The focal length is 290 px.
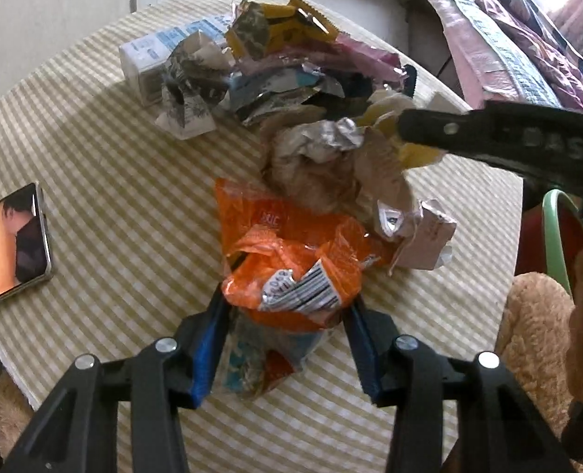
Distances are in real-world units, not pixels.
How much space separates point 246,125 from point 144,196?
0.304ft

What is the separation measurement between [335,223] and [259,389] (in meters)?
0.083

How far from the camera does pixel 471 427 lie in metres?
0.051

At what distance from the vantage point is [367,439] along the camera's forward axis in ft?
0.491

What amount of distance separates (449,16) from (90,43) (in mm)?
1076

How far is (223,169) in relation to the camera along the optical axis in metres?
0.194

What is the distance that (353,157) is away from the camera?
0.139 metres

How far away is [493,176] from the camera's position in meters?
0.278

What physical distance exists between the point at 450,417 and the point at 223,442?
0.169 meters

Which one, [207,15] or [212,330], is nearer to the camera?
[212,330]

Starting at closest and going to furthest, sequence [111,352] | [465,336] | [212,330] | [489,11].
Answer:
1. [212,330]
2. [111,352]
3. [465,336]
4. [489,11]

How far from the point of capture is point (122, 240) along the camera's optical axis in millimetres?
159

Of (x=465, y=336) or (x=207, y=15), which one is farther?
(x=207, y=15)

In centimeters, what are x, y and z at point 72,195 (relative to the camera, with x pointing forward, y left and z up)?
(15.8, 15.5, 2.6)

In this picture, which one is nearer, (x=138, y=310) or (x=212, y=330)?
(x=212, y=330)

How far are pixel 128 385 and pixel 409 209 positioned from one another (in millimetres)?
153

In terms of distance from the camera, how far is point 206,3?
0.898 feet

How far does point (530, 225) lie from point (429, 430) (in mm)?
420

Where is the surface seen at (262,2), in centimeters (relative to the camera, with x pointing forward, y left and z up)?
(30.3, 4.0, 32.9)

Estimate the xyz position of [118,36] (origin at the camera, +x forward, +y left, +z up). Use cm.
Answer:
(22.0, 19.7, 22.3)

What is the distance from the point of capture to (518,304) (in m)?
0.200

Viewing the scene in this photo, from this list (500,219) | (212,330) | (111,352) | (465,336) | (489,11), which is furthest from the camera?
(489,11)

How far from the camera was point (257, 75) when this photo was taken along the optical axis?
181 millimetres
